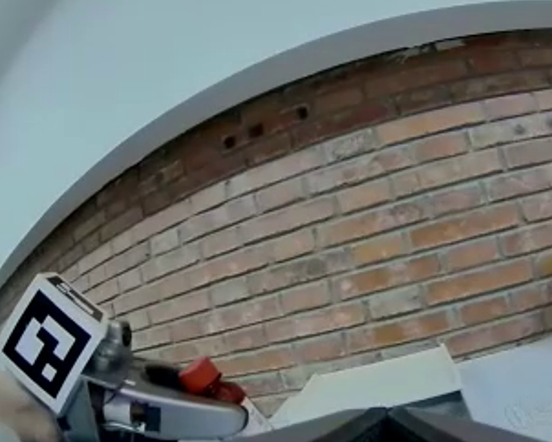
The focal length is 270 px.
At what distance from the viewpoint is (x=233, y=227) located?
27.35 inches

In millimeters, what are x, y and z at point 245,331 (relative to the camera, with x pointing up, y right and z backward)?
(-258, -82, -651)

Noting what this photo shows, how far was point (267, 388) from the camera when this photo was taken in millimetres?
612

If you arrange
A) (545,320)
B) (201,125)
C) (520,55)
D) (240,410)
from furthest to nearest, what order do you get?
(201,125) → (520,55) → (545,320) → (240,410)

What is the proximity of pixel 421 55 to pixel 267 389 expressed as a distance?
34.07 inches

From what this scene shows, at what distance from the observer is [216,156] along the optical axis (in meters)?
0.744

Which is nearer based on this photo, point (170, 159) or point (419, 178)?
point (419, 178)

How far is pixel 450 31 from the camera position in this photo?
1.517ft

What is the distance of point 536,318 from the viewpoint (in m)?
0.358

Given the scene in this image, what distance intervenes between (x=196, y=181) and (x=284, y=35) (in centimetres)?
40.4

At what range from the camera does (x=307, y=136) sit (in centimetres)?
63.5

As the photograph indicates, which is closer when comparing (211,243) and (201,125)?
(211,243)

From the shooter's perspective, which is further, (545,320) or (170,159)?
(170,159)

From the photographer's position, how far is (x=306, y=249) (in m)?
0.602

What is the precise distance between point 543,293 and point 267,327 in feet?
2.027

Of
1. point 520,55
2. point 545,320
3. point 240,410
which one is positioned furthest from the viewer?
point 520,55

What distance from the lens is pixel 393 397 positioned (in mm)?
284

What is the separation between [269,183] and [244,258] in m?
0.182

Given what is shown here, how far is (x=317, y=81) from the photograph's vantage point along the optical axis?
0.645 m

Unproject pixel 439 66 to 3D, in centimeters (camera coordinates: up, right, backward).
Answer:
(36.5, 32.8, -52.1)

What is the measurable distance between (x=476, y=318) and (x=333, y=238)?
34.4 centimetres

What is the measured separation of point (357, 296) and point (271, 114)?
1.550ft

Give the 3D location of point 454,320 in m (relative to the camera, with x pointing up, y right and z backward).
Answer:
(-0.192, 0.343, -0.439)
